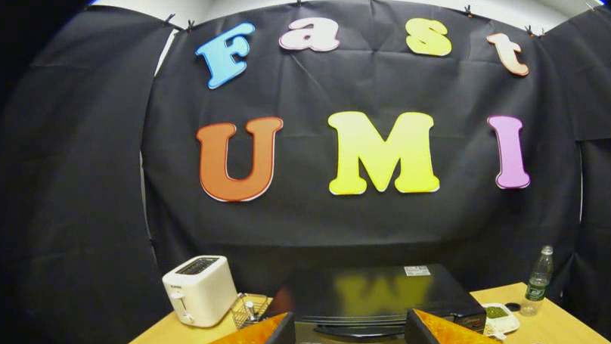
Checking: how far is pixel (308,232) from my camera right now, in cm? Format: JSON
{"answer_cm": 64.0}
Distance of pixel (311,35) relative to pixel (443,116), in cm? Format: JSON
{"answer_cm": 56.1}
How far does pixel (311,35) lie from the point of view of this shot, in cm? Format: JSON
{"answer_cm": 74.7}
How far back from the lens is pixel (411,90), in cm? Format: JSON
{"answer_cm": 67.8}
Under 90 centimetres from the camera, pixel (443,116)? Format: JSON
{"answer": true}
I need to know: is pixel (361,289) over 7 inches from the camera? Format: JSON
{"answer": true}
